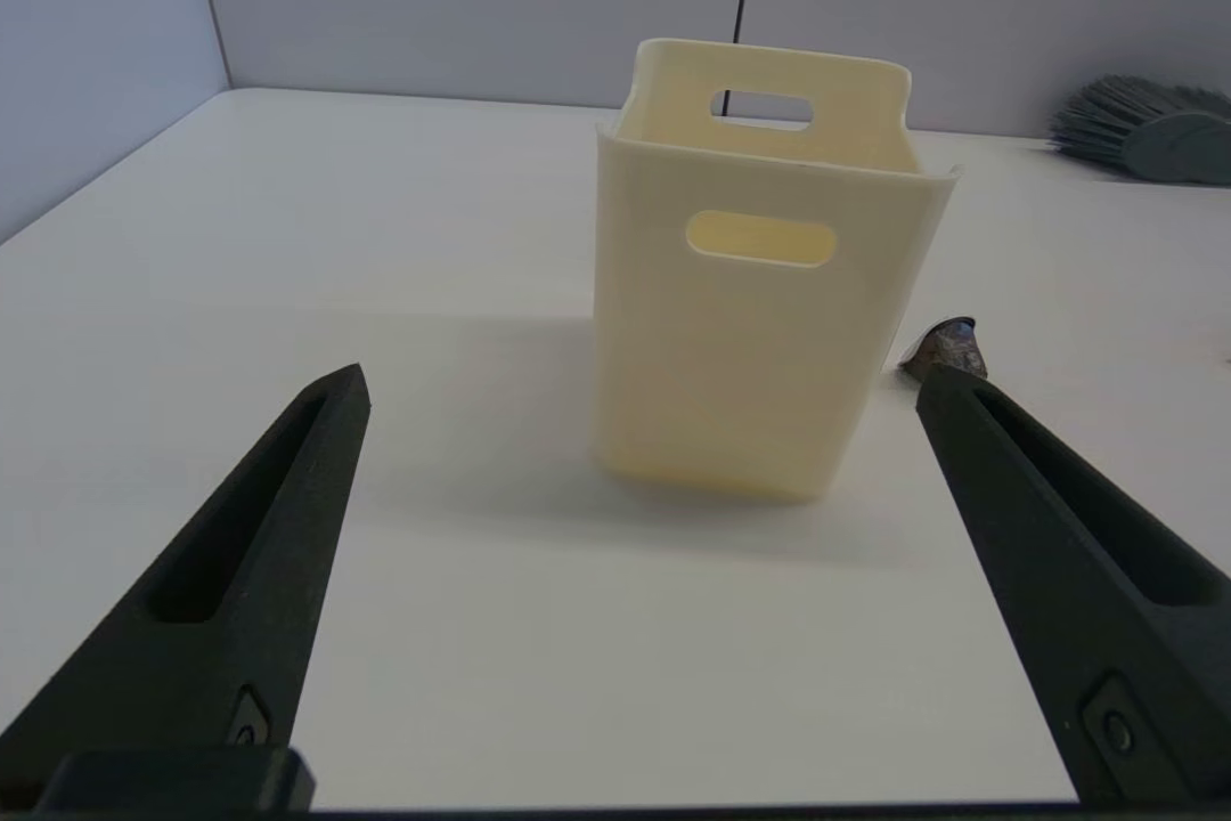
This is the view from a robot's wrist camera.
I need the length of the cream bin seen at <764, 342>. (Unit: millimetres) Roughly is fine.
About 162 mm.
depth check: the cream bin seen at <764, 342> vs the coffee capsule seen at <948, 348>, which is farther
The coffee capsule.
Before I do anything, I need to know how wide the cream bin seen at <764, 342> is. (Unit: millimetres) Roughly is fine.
About 92 mm.
